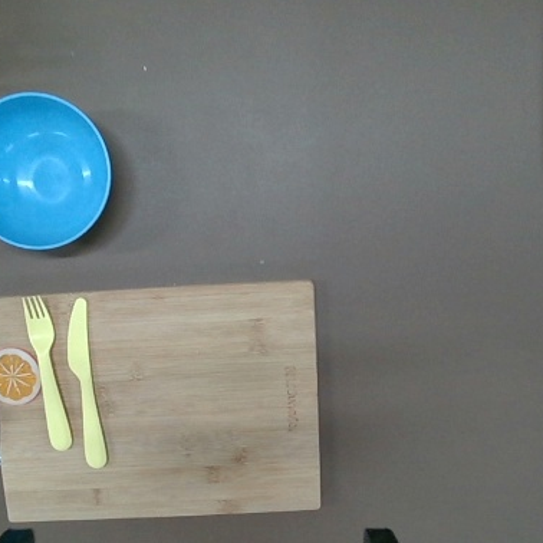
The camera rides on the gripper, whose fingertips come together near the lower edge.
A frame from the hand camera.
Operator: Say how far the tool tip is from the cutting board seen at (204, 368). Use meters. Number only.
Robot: 0.393
